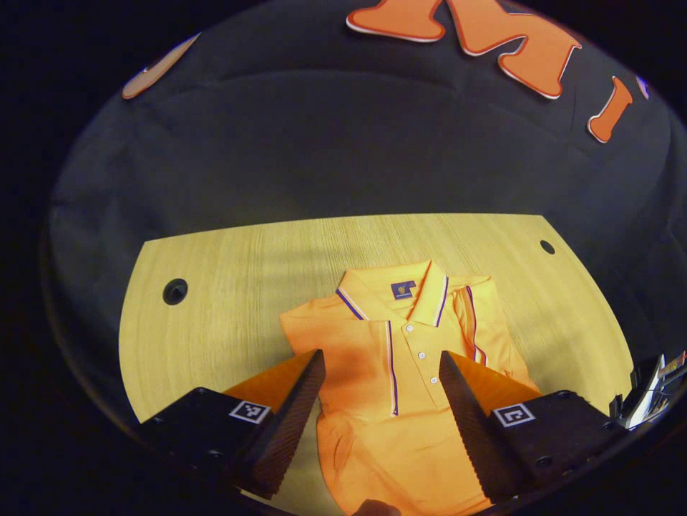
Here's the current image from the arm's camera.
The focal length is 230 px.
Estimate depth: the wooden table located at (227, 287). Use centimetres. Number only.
32

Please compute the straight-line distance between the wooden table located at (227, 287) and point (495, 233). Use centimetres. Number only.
54

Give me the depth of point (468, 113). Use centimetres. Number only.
26

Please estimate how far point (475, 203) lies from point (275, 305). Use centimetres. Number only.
48

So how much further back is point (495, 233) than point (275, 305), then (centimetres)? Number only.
12

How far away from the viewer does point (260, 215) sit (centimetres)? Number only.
44

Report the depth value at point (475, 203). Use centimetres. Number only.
45

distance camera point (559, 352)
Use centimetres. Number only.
22

